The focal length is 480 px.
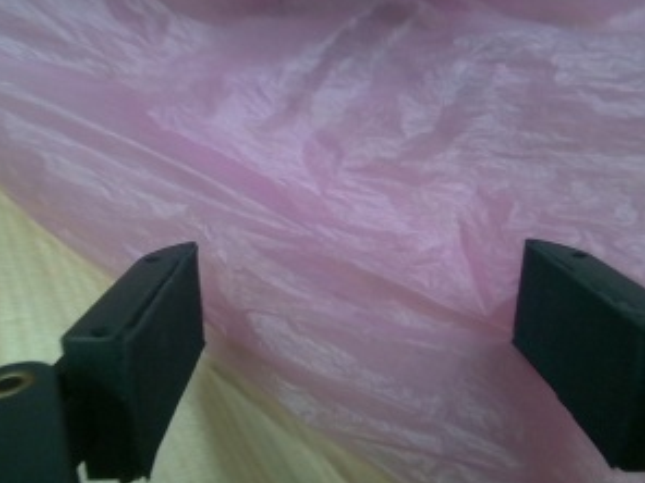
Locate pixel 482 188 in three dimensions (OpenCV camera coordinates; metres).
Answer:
(0.035, -0.012, 0.104)

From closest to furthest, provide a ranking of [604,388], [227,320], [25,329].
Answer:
[604,388] → [227,320] → [25,329]

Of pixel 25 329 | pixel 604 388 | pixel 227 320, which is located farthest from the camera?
pixel 25 329

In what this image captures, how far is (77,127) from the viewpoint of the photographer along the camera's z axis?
0.116 m

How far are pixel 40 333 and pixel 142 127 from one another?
55 mm

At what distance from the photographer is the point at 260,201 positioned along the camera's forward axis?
99 mm

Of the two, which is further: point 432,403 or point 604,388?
point 432,403

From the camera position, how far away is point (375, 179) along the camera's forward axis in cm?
10.7

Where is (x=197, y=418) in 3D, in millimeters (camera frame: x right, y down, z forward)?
(-26, 37, 100)

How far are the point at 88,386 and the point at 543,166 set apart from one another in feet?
0.332

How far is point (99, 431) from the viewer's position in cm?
6.1

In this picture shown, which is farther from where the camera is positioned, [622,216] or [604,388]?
[622,216]

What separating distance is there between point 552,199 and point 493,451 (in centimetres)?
5.3

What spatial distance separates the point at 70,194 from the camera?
10.2 cm

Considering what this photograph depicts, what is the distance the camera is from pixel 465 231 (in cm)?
9.7

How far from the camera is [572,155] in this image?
112 millimetres

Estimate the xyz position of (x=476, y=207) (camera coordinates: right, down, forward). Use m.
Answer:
(0.032, -0.007, 0.100)

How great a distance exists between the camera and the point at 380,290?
0.088 meters

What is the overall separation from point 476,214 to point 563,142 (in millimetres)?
37

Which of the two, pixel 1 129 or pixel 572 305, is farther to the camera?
pixel 1 129

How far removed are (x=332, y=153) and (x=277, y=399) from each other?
2.25 inches

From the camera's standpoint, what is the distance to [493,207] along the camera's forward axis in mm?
100

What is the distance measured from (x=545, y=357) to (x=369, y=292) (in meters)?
0.032
